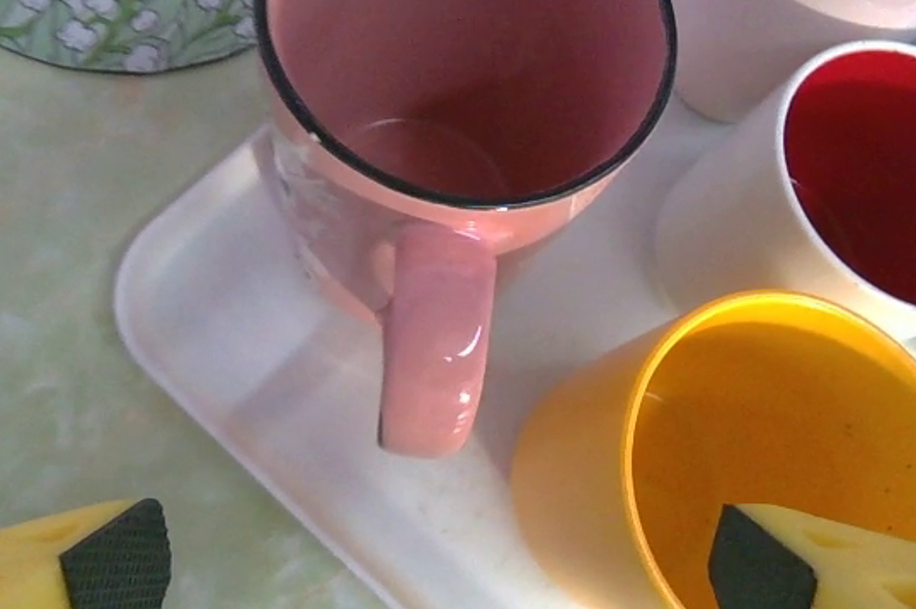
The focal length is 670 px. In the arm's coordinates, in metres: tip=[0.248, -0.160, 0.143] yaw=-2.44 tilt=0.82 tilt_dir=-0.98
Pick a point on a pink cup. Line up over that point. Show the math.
Pink cup: pixel (455, 48)
Spot straight below the gripper: (391, 495)
Gap right in the picture ≈ 0.012 m
Gap up in the picture ≈ 0.127 m
Picture right, in the arm's axes = (cos(yaw), sin(yaw)) = (cos(-2.44), sin(-2.44)) = (-0.764, -0.645)
Picture up, in the arm's axes = (-sin(yaw), cos(yaw)) = (0.645, -0.764)
Move = gap right × picture right + gap up × picture up = 0.012 × (-0.764, -0.645) + 0.127 × (0.645, -0.764) = (0.073, -0.105) m
Goal = tip + move = (0.248, -0.160) + (0.073, -0.105) = (0.321, -0.265) m
Distance to move = √(0.073² + (-0.105)²) = 0.128 m
Lined up already (within 0.02 m)? 0.128 ≥ 0.02, so no
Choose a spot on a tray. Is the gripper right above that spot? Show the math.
Tray: pixel (208, 320)
Spot straight below the gripper: (391, 495)
Gap right in the picture ≈ -0.063 m
Gap up in the picture ≈ 0.056 m
Picture right, in the arm's axes = (cos(yaw), sin(yaw)) = (cos(-2.44), sin(-2.44)) = (-0.764, -0.645)
Picture up, in the arm's axes = (-sin(yaw), cos(yaw)) = (0.645, -0.764)
Move = gap right × picture right + gap up × picture up = -0.063 × (-0.764, -0.645) + 0.056 × (0.645, -0.764) = (0.084, -0.002) m
Goal = tip + move = (0.248, -0.160) + (0.084, -0.002) = (0.332, -0.162) m
Distance to move = √(0.084² + (-0.002)²) = 0.084 m
Lined up (within 0.02 m)? 0.084 ≥ 0.02, so no
